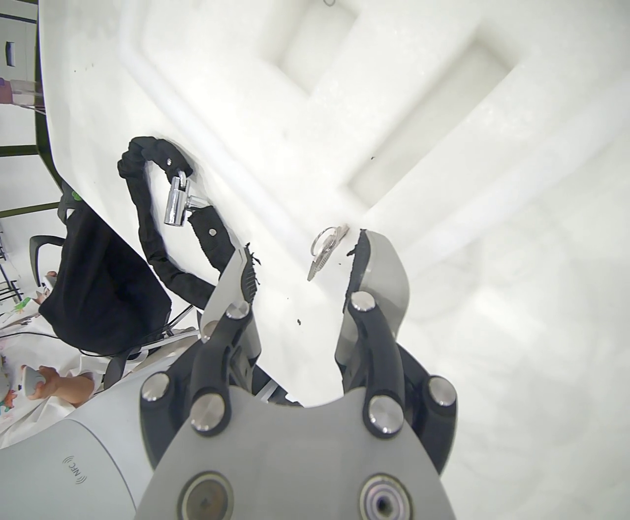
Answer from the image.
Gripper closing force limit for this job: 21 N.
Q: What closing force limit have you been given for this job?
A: 21 N
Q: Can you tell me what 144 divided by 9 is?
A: 16
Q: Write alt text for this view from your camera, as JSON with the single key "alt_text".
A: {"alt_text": "An open two-jaw robot gripper above a white surface with recesses, with small metal items and a black looped lock nearby."}
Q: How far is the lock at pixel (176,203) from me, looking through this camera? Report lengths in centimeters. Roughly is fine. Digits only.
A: 24
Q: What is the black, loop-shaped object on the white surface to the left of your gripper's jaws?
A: It looks like a fabric-covered chain lock with a silver metal lock on it.
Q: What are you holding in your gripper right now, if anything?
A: Nothing; the jaws are open.
